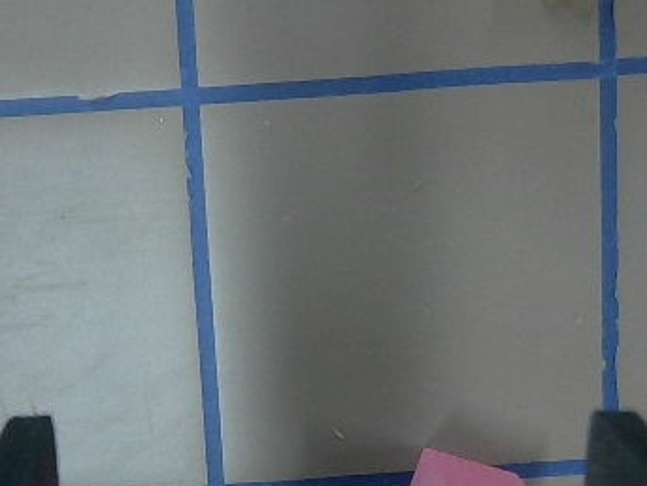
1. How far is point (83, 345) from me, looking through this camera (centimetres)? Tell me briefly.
Looks like 51 centimeters.
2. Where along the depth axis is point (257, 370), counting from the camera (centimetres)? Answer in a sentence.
The depth is 52 centimeters.
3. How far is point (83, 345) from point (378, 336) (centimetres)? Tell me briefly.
Estimated: 17 centimeters.
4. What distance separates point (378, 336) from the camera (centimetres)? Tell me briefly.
About 52 centimeters.
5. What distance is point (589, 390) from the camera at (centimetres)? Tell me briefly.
Estimated at 54 centimeters.
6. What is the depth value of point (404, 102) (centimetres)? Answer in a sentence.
I'd estimate 50 centimeters.
